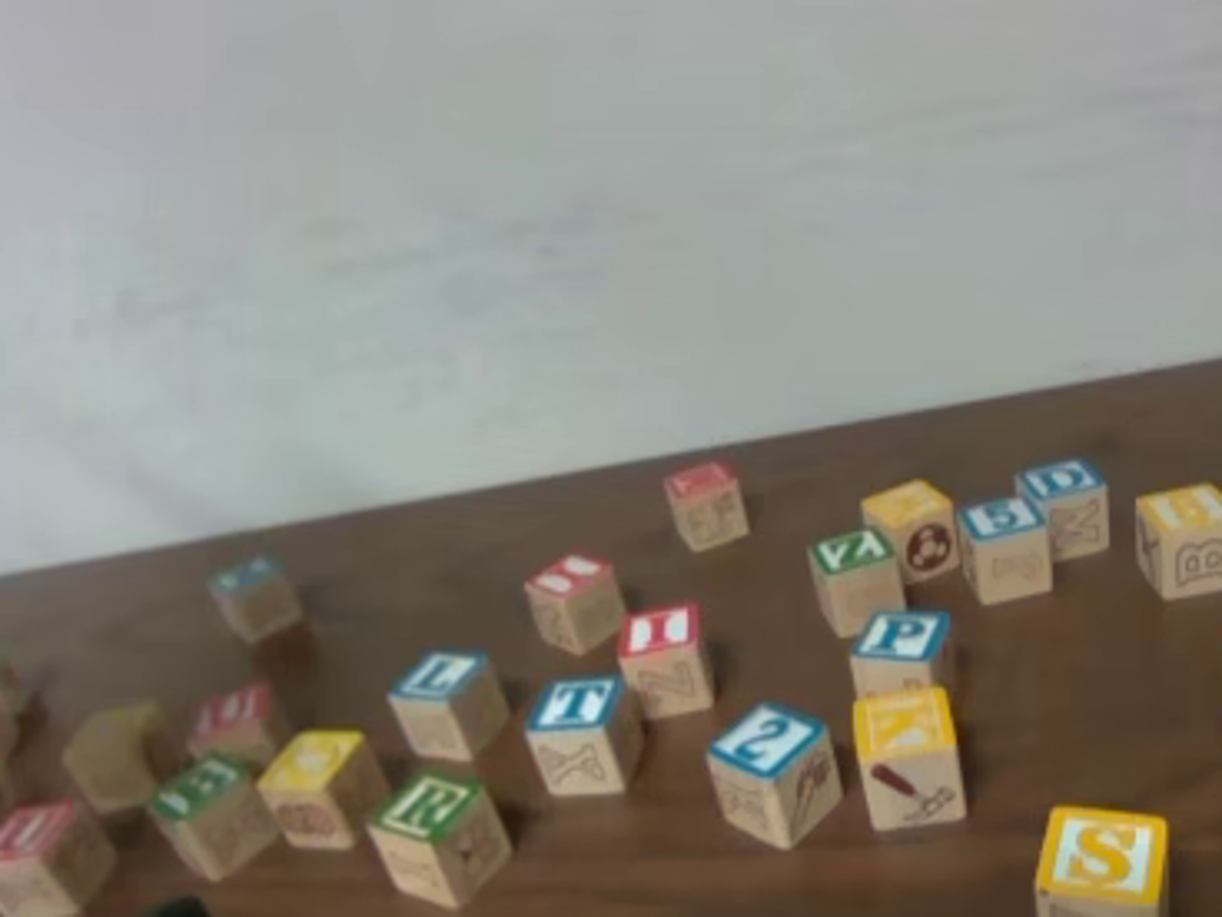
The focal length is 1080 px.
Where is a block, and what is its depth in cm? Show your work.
Location: (1107, 848)
Opposite edges: (1037, 893), (1167, 893)
Size in the image = 1167 - 1037 = 130 px
Real size ~ 3.1 cm
Distance = focal length * real size / size in the image = 1080 * 3.1 / 130 = 25.8 cm
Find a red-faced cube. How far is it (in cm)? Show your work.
Location: (665, 662)
Opposite edges: (654, 614), (673, 711)
Size in the image = sqrt((673 - 654)**2 + (711 - 614)**2) = 99 px
Real size ~ 3.8 cm
Distance = focal length * real size / size in the image = 1080 * 3.8 / 99 = 41.5 cm
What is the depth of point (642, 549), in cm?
54.2
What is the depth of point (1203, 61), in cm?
51.7
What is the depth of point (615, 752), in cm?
37.7
